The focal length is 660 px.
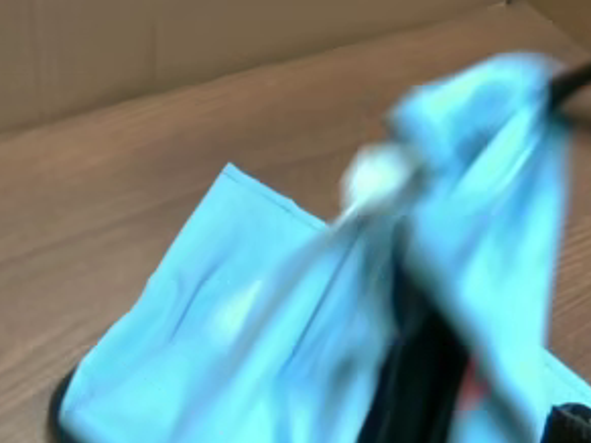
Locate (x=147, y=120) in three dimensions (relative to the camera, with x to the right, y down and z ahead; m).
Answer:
(-0.177, -0.120, 0.770)

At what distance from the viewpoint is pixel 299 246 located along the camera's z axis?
2.284ft

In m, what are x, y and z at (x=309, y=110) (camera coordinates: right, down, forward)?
(0.016, -0.141, 0.843)

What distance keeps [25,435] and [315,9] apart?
0.625 meters

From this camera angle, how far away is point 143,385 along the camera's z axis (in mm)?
558

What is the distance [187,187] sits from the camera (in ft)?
2.359

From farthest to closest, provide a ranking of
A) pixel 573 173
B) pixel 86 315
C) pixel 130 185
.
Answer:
1. pixel 573 173
2. pixel 130 185
3. pixel 86 315

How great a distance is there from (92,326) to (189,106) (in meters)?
0.319

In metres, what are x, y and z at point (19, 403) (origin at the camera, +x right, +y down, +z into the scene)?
(-0.231, 0.152, 0.536)

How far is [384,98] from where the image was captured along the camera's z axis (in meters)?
0.890

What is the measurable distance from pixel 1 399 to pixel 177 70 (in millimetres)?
443

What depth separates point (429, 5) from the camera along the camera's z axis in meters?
1.014

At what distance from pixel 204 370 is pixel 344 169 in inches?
12.59

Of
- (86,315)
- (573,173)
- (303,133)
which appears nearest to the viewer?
(86,315)

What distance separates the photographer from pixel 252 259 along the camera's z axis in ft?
2.218

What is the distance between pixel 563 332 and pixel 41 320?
0.522 metres

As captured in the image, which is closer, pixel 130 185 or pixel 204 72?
pixel 130 185

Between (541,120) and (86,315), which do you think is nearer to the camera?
(541,120)

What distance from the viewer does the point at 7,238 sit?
2.061 feet

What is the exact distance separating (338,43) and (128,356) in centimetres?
56.6

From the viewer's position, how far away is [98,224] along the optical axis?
26.12 inches

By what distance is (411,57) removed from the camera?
0.964m
